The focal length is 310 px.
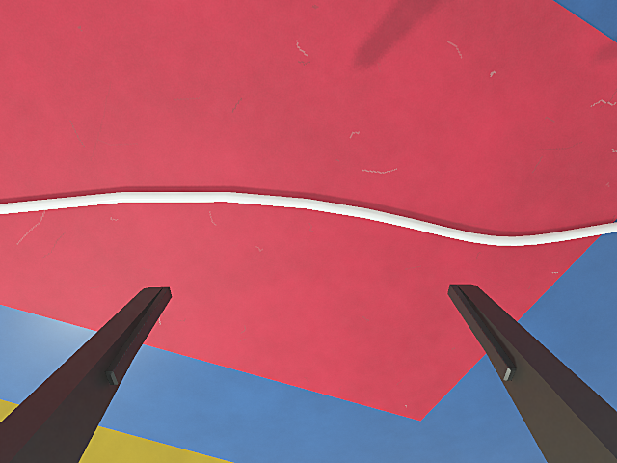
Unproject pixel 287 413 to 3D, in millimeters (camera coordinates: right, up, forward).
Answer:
(-18, -159, 273)

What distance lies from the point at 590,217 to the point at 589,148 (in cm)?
4.6

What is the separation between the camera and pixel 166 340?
23.0cm

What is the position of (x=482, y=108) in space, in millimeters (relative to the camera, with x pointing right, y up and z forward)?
(90, 64, 161)

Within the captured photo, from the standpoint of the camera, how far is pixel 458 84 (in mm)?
156

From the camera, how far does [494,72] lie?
0.503 feet

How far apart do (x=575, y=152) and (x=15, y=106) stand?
0.295 meters

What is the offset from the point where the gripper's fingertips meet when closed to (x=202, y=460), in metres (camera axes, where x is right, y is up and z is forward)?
(-0.158, -0.323, 0.362)

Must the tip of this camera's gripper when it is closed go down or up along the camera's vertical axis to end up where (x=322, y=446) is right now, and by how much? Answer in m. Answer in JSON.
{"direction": "down", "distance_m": 0.185}

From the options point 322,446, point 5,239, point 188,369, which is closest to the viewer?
point 5,239

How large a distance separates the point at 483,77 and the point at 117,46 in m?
0.177

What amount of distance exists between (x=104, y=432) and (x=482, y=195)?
1.804ft

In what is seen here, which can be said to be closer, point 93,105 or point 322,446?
point 93,105

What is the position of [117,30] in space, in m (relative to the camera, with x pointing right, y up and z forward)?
(-0.088, 0.092, 0.143)

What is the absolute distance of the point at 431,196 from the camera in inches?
7.18

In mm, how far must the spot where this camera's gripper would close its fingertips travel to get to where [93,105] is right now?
147

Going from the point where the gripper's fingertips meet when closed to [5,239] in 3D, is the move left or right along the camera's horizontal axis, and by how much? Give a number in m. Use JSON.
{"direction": "left", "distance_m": 0.185}

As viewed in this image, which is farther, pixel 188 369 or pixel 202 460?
pixel 202 460

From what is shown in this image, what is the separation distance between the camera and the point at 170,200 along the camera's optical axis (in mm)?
174

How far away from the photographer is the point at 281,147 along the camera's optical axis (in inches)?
6.61

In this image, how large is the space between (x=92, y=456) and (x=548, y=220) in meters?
0.567

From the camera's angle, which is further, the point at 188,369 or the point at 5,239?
the point at 188,369

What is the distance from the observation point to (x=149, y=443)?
450mm

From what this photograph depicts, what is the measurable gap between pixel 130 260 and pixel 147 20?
5.27 inches

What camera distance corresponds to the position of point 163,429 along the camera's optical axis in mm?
280

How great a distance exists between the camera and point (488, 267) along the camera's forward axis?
0.676ft

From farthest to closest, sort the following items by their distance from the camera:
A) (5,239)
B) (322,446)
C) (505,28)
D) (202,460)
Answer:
(202,460) → (322,446) → (5,239) → (505,28)
